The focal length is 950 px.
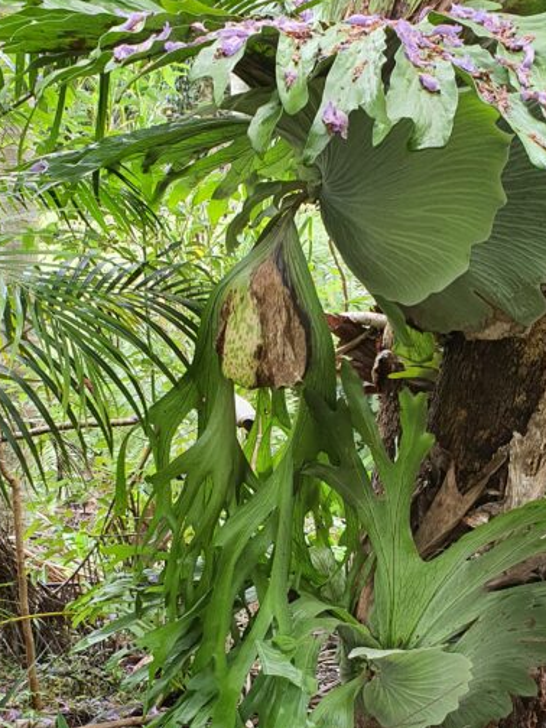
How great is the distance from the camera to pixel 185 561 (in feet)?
4.64

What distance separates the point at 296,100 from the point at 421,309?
0.45 m

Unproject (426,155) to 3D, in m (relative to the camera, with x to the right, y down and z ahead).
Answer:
(0.17, -0.22, 1.06)

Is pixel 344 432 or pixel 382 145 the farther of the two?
pixel 344 432

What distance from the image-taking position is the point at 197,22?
3.68ft

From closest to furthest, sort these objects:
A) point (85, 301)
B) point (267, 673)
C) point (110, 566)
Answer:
point (267, 673)
point (85, 301)
point (110, 566)

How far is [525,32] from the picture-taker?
99 centimetres

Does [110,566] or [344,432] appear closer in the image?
[344,432]

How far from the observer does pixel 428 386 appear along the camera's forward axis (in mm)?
1504

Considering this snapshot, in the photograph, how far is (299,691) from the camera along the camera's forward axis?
1.21 metres

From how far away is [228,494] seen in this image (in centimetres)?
140

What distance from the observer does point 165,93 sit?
3.33 metres

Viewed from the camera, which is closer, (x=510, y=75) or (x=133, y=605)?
(x=510, y=75)

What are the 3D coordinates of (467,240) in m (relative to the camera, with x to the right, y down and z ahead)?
(0.21, -0.13, 1.06)

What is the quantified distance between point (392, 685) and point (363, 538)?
267 millimetres

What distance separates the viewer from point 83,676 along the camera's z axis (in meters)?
2.33

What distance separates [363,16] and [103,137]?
18.3 inches

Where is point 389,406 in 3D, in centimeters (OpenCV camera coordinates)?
(20, 8, 166)

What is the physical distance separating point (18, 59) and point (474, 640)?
1.03m

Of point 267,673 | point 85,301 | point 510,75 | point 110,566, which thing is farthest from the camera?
point 110,566

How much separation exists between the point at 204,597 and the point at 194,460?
8.4 inches

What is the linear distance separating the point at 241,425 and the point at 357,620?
44 centimetres

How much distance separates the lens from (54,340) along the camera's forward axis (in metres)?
1.38
